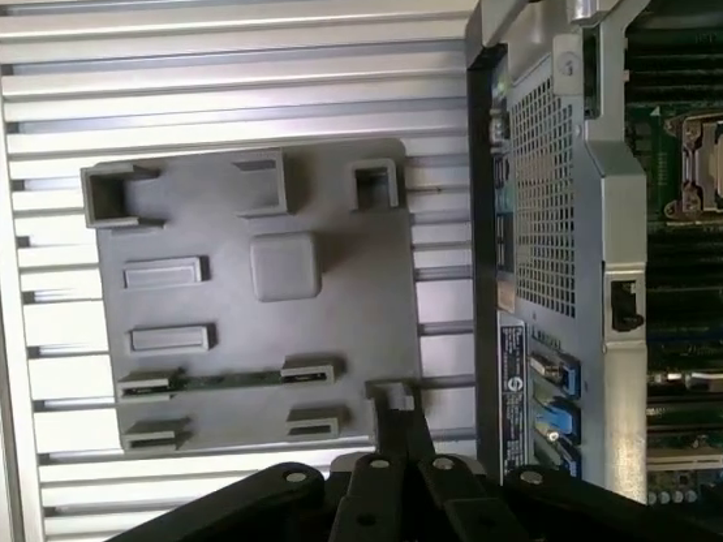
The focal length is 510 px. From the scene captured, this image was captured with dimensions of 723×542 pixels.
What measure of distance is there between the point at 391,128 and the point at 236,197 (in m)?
0.12

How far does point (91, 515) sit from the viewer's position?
0.38 metres

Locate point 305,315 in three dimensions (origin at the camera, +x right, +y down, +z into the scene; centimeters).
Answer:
(-3.9, 3.1, 35.9)

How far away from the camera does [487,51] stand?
30.6 centimetres

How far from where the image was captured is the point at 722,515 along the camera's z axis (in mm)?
342

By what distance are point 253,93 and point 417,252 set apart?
16.0cm

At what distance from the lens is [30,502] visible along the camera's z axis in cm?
37.4

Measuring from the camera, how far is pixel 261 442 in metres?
0.36

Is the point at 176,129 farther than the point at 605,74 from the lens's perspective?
Yes

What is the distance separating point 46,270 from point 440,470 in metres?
0.36

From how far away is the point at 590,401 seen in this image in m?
0.21

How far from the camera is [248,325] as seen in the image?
35.8 centimetres

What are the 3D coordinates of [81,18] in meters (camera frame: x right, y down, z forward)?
(-0.197, -0.177, 0.355)

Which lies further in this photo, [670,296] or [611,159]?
[670,296]

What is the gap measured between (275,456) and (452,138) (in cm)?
26.1

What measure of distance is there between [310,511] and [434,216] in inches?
11.24

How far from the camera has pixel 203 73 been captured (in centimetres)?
35.6

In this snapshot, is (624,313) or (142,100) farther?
(142,100)

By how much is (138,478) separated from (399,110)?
32.7 cm

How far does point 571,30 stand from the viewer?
0.673 feet

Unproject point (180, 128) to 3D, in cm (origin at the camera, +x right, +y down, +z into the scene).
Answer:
(-12.7, -10.0, 35.8)
